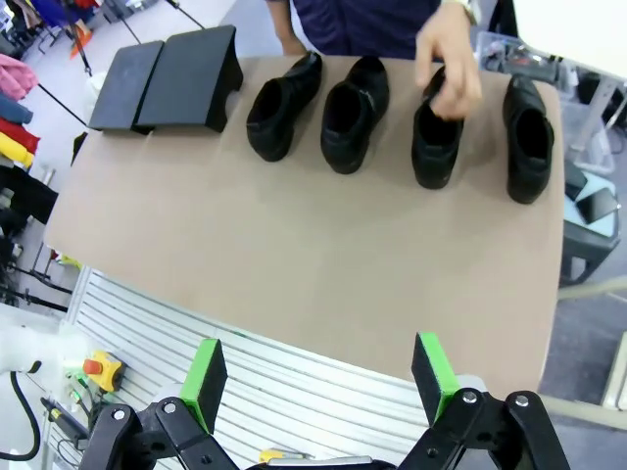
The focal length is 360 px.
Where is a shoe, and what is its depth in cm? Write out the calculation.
Pixel: (356, 105)
Edge pixels: (326, 101), (375, 123)
Size in the image = sqrt((375 - 326)^2 + (123 - 101)^2) = 54 px
Physical size ≈ 9.0 cm
Depth = focal length * physical size / size in the image = 360 * 9.0 / 54 = 60.0 cm
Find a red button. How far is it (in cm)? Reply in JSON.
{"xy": [92, 367], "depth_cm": 68.0}
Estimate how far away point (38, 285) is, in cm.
210.3
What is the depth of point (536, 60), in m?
1.403
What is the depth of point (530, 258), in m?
0.478
